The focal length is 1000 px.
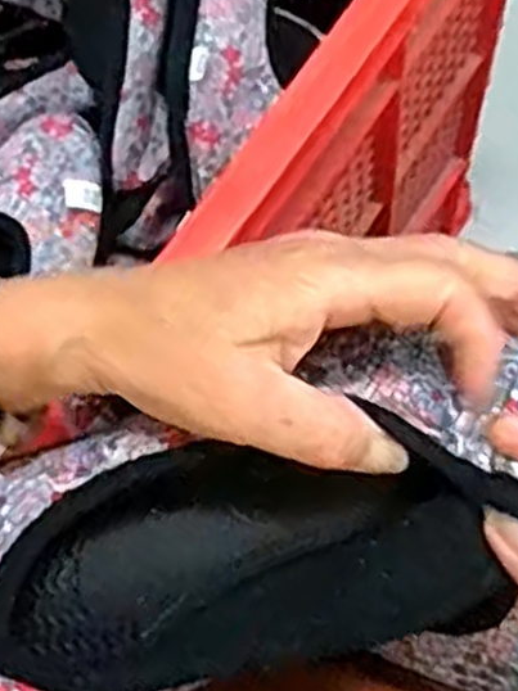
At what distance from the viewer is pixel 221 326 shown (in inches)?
11.14

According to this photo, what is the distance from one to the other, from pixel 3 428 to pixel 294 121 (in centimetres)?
23.8

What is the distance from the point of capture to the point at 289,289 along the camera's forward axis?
0.924ft

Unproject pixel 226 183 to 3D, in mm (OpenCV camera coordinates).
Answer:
(-15, -76, 467)

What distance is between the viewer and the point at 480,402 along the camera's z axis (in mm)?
298

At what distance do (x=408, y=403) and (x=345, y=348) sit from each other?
0.098 ft

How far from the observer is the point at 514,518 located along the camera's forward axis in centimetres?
28.4

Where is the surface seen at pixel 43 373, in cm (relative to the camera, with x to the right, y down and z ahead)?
(-6.4, 0.8, 29.7)

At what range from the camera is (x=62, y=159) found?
71.3 centimetres

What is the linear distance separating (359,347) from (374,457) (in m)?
0.052

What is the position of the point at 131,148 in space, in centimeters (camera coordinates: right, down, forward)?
(-8.5, -13.3, 67.3)

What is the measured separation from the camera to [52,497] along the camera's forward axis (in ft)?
1.023

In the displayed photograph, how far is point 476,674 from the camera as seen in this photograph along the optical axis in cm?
37.4

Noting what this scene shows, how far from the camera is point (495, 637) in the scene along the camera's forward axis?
359mm

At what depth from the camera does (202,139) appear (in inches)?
23.40
